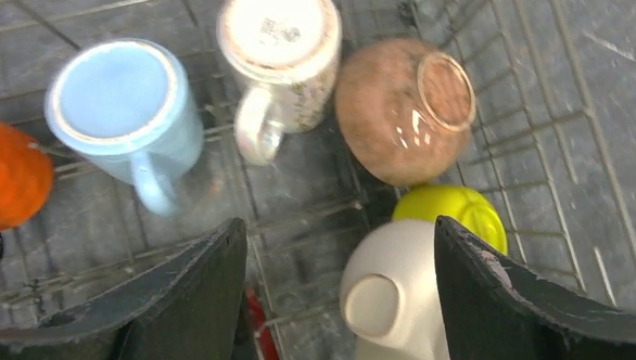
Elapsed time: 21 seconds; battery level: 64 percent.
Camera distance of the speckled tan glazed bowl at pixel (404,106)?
13.7 inches
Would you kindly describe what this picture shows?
The picture shows upturned mugs and bowls in a wire dish rack, with two dark gripper fingers at the lower edge.
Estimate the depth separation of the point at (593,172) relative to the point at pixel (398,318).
6.8 inches
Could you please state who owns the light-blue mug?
The owner of the mug cannot be determined from the photo.
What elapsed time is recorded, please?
21 seconds.
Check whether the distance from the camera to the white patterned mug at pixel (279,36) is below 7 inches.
No
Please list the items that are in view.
Mugs, bowls, a wire rack and gripper fingers.
